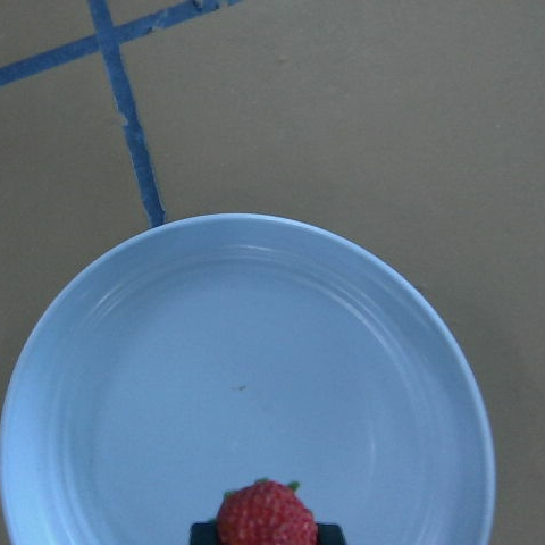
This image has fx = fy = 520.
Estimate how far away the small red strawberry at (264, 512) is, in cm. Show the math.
Actual span ≈ 2.4 cm
Edges: (218, 512), (310, 512)
Apparent span = 310 − 218 = 92 px
Depth = focal length × actual span ÷ apparent span = 520 × 2.4 ÷ 92 = 13.6 cm
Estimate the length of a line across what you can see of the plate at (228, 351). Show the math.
Actual span ≈ 19.3 cm
Edges: (11, 379), (474, 379)
Apparent span = 474 − 11 = 463 px
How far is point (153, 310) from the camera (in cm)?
24.6
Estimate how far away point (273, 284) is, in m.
0.240
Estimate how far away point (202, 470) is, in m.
0.238
